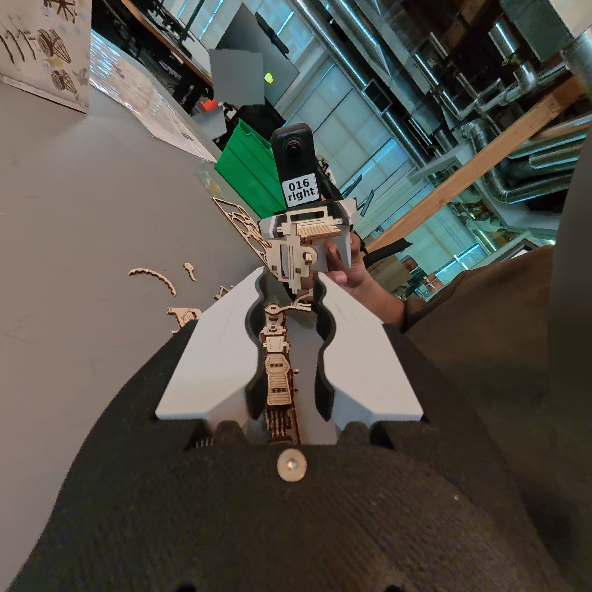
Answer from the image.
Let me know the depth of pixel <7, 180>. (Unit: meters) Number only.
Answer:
0.157
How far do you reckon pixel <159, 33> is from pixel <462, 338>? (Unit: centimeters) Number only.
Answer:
242.3
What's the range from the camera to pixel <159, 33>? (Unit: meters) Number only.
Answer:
1.592
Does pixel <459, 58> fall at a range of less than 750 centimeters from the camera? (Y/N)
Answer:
Y.
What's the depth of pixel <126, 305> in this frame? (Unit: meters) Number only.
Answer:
0.164
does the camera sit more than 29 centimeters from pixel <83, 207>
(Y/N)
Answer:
N.
